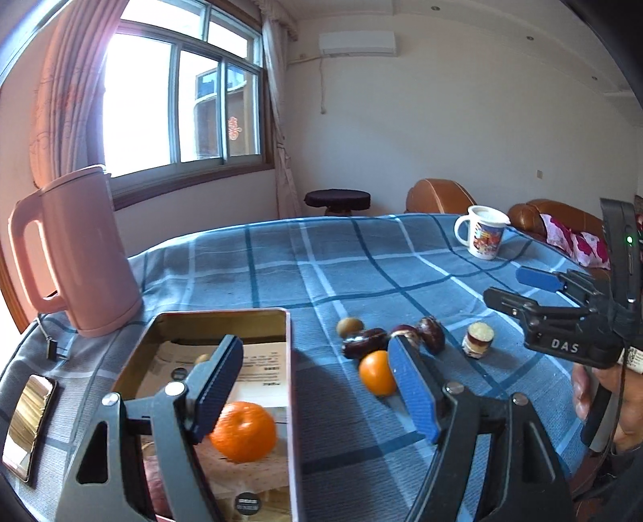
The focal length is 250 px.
- In three-dimensional space, how far apart are the dimpled orange near 244,432 and the metal tin near 290,361?
Options: 2.5 inches | 1.5 inches
- 2.5 inches
- please estimate depth for the dimpled orange near 244,432
Options: 5.1 inches | 27.3 inches | 8.9 inches | 15.6 inches
- 5.1 inches
- Is the camera closer to the checked cloth worktop near 322,261 than to the metal tin near 290,361?
Options: No | Yes
- No
- I want to know how far the smaller orange near 376,372 is from the camera.
Options: 7.3 inches | 63.1 inches | 14.9 inches | 30.7 inches
- 7.3 inches
